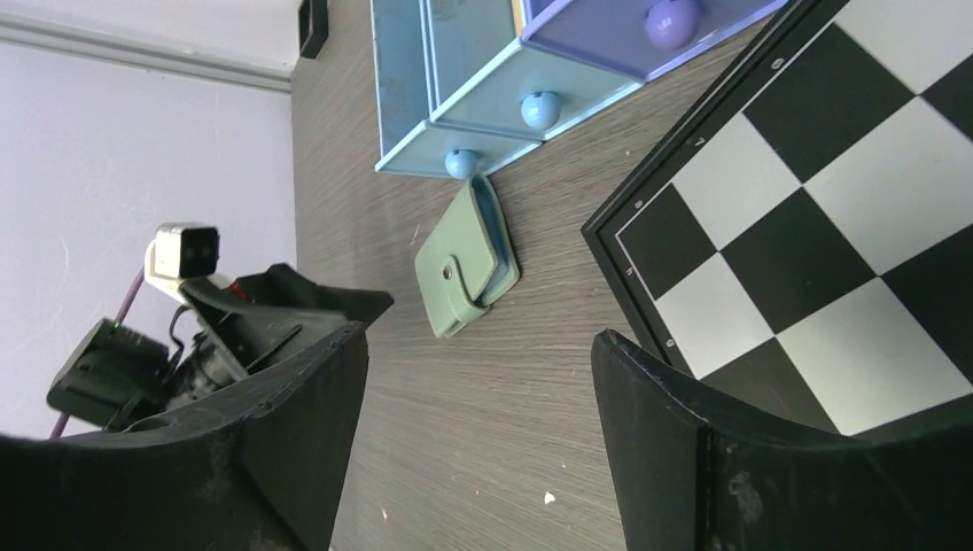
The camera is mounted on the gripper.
From this vantage point, how far off is the green cover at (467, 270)? Roughly is fine. -> 33 centimeters
Must the end effector translate rightward to align with the green cover? (yes/no) -> no
